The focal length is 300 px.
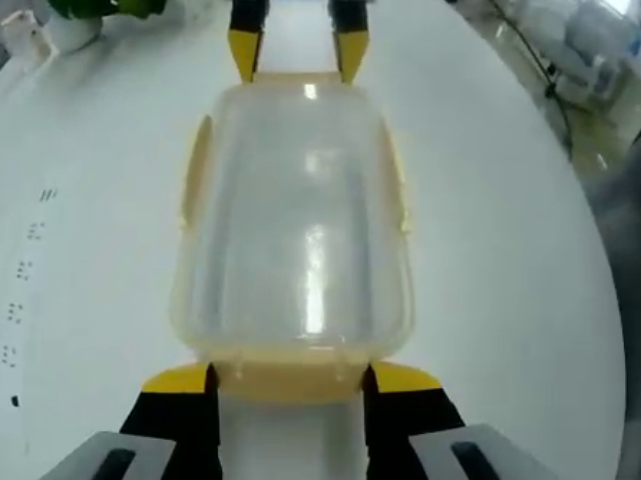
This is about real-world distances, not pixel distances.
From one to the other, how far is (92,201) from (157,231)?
0.084 meters

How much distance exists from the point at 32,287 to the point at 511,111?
1.822 feet

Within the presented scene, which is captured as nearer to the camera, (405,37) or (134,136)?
(134,136)

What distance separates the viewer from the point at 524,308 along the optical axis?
7.92 inches

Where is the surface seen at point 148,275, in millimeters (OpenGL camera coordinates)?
(-123, -28, -193)

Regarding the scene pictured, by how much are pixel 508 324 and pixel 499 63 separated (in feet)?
1.328

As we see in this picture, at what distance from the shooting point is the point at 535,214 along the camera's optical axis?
24.1 centimetres

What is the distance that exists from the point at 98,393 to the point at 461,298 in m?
0.269

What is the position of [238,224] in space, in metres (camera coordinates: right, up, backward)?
(-0.056, 0.011, -0.202)

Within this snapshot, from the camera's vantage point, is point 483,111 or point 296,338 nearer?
point 296,338

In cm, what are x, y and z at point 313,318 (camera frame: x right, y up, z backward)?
(-0.4, -4.7, -17.7)

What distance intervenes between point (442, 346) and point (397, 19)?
1.570 ft

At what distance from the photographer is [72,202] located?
21.3 centimetres

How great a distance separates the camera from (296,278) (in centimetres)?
18.8

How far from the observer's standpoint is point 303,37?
33.9 centimetres

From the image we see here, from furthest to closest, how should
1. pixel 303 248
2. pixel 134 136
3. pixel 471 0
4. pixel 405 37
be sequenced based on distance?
pixel 471 0
pixel 405 37
pixel 134 136
pixel 303 248

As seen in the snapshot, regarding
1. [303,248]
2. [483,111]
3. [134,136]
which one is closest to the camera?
[303,248]

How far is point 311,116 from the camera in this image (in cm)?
23.8

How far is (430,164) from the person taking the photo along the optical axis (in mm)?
254

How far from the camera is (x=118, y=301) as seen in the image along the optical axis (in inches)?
7.17

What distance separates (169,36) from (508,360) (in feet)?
1.856

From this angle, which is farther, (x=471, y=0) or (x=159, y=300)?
(x=471, y=0)

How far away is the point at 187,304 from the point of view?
0.180 m
